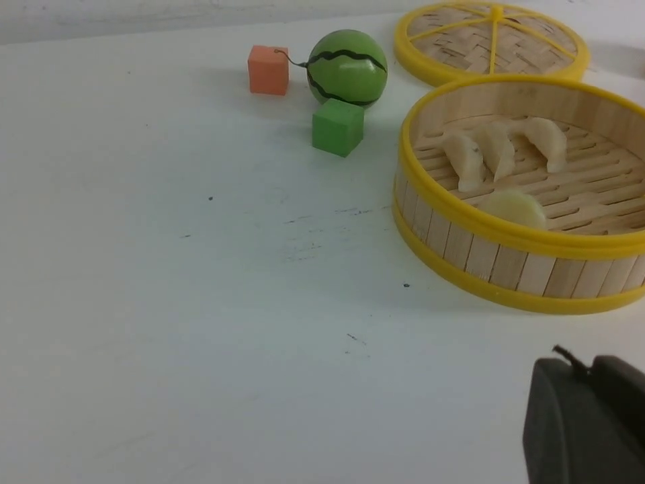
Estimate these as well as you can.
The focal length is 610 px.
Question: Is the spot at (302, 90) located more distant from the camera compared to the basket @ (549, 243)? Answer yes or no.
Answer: yes

